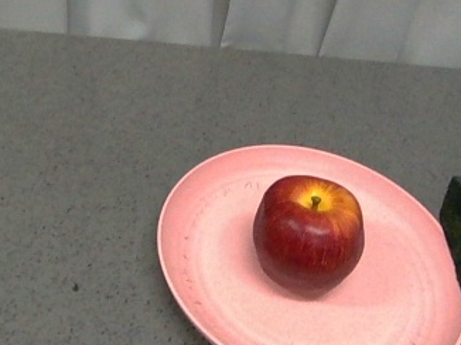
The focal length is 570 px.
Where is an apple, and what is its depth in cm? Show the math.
Position in the image: (308, 224)
Edges: (308, 176), (308, 291)
Size in the image = 291 - 176 = 115 px
Real size ~ 8.0 cm
Depth = focal length * real size / size in the image = 570 * 8.0 / 115 = 39.7 cm
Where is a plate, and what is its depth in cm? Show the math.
Position in the image: (371, 338)
Edges: (167, 198), (459, 344)
Size in the image = sqrt((459 - 167)**2 + (344 - 198)**2) = 326 px
Real size ~ 22.1 cm
Depth = focal length * real size / size in the image = 570 * 22.1 / 326 = 38.6 cm
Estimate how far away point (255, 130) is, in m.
0.586
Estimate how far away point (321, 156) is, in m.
0.507
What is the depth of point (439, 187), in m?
0.527
